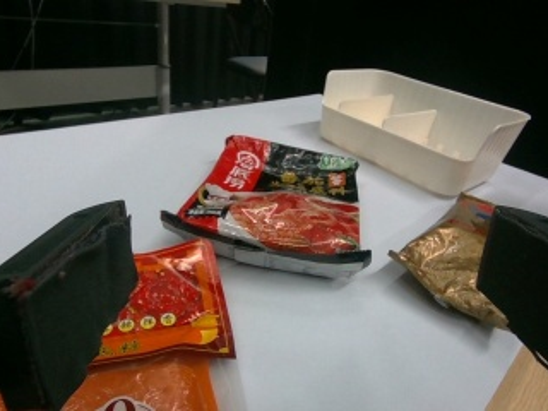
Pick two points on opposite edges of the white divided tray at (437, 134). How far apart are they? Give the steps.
True size ≈ 23.3 cm
Edge pixels: (322, 105), (502, 159)
Apparent size = √((502 − 322)² + (159 − 105)²) = 188 px
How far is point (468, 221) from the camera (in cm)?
33.4
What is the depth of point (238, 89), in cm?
281.5
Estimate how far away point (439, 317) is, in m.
0.263
